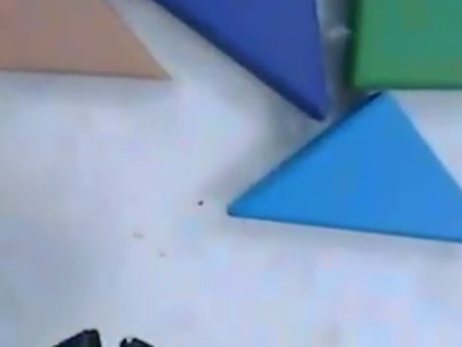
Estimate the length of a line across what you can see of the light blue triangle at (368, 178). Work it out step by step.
Real size ≈ 2.4 cm
Edge pixels: (363, 230), (378, 94)
Size in pixels = √((378 - 363)² + (230 - 94)²) = 137 px
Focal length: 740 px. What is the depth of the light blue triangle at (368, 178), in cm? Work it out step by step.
Distance = focal length × real size / size in pixels = 740 × 2.4 / 137 = 13.0 cm
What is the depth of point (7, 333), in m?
0.150
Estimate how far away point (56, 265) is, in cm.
14.6
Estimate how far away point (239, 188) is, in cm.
14.1
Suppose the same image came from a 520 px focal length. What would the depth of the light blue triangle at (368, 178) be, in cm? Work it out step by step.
Distance = focal length × real size / size in pixels = 520 × 2.4 / 137 = 9.1 cm
